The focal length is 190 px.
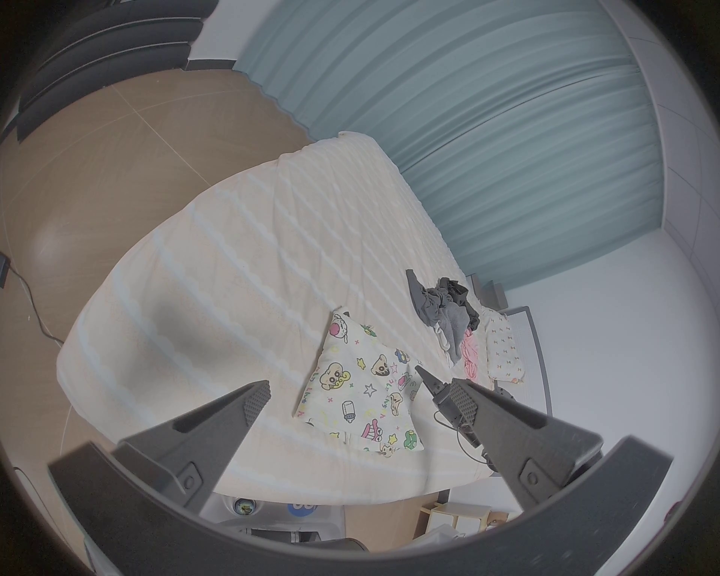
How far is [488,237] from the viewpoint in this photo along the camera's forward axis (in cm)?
153.5

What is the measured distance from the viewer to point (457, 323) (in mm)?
702

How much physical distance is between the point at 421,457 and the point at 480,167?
1.697 meters

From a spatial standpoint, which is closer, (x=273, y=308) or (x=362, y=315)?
(x=273, y=308)

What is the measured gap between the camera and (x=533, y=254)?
1483mm

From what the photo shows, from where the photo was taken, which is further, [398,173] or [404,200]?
[398,173]

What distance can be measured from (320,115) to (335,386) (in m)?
1.716

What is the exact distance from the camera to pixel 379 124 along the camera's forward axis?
3.703 feet

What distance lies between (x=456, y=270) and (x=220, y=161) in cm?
160.4

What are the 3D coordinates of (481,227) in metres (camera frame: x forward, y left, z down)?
(1.486, -1.067, -0.527)

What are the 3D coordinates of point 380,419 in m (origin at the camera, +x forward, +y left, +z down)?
(0.321, -0.039, 0.245)

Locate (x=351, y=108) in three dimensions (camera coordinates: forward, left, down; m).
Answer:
(1.080, 0.058, -1.282)

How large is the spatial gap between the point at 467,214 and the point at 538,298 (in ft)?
3.880

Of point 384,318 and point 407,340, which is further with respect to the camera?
point 407,340

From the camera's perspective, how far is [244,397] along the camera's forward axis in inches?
2.59

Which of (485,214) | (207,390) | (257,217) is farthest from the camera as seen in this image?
(485,214)

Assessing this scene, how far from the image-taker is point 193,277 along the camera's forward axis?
0.696ft

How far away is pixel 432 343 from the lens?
2.165 ft

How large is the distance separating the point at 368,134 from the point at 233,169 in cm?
98.6

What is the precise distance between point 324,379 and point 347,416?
0.079 m

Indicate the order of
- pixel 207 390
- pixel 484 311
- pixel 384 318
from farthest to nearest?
pixel 484 311 → pixel 384 318 → pixel 207 390

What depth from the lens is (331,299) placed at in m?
0.385

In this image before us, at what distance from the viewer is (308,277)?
1.181 feet
